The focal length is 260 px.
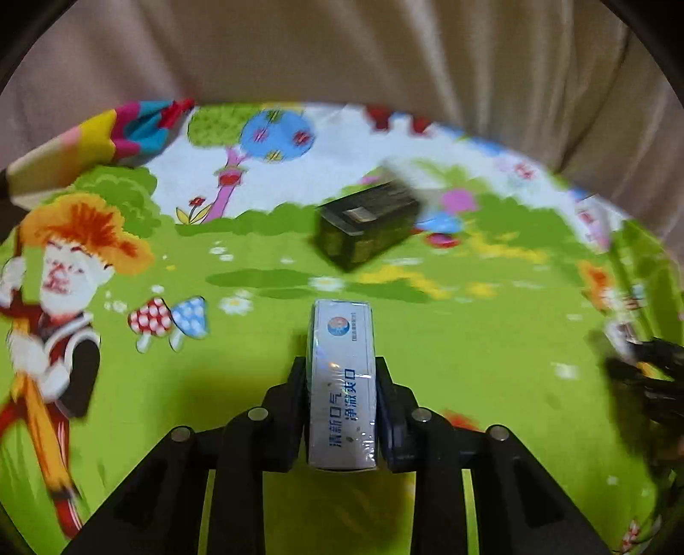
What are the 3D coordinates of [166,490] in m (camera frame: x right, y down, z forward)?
(-0.043, 0.049, 0.041)

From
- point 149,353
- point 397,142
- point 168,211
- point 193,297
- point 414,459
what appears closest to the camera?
point 414,459

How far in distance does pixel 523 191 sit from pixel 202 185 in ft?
1.445

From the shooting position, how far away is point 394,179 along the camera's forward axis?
0.238m

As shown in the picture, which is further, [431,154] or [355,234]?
[431,154]

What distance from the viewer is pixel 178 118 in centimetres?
24.3

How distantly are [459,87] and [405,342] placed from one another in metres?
0.353

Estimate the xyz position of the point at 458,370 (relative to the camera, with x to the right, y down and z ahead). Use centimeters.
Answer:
(7.4, 4.6, 14.4)

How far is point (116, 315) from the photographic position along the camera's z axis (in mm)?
135

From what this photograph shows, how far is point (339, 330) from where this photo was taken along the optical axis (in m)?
0.108

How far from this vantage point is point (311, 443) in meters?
0.081

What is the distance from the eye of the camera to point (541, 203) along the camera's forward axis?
1.009 ft

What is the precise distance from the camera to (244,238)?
8.00 inches

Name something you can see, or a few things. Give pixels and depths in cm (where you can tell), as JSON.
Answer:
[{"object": "green cartoon cloth", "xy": [470, 363], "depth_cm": 14.8}, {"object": "beige curtain", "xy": [342, 51]}, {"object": "white box", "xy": [341, 391], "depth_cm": 9.2}, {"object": "black box", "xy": [368, 231], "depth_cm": 16.6}]

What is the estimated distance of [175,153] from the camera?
0.255 metres

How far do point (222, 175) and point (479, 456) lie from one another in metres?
0.325

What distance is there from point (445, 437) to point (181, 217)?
26.1 centimetres

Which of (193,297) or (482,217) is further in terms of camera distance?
(482,217)
